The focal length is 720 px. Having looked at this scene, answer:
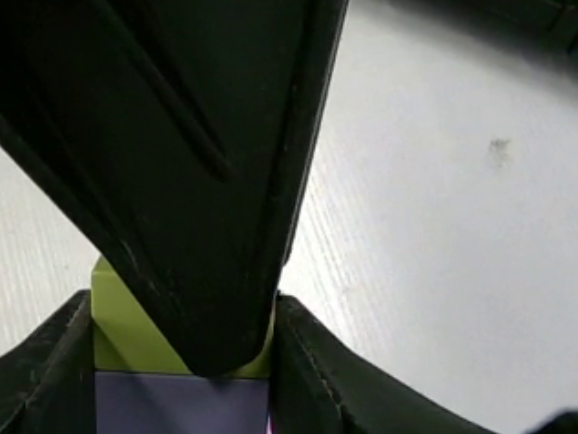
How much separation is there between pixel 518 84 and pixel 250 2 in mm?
409

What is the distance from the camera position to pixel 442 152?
44.3 cm

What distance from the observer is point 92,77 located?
0.321 feet

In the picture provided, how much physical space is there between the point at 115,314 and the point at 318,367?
0.041 metres

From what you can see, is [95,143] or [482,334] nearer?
[95,143]

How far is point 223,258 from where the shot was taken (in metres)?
0.111

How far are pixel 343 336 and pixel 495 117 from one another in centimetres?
17.3

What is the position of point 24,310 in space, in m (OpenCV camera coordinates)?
(-0.137, 0.049, 0.358)

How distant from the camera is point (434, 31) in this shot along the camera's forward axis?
0.477 metres

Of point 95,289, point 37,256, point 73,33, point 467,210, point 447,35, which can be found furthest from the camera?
point 447,35

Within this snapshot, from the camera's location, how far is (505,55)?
48.0 cm

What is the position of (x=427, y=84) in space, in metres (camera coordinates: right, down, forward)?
(0.084, -0.082, 0.460)

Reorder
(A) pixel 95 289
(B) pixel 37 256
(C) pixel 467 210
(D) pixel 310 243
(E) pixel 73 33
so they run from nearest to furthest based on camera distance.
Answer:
(E) pixel 73 33 → (A) pixel 95 289 → (B) pixel 37 256 → (D) pixel 310 243 → (C) pixel 467 210

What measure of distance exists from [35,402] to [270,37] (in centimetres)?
5.7

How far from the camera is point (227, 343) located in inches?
4.67

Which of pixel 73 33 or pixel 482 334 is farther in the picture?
pixel 482 334

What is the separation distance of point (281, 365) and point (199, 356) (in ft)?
0.045

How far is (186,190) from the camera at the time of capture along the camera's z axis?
4.19 inches

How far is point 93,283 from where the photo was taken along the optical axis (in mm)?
121

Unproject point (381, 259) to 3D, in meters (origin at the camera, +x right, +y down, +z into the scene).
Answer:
(0.050, 0.024, 0.410)

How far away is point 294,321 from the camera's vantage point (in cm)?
12.4

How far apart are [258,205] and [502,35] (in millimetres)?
420
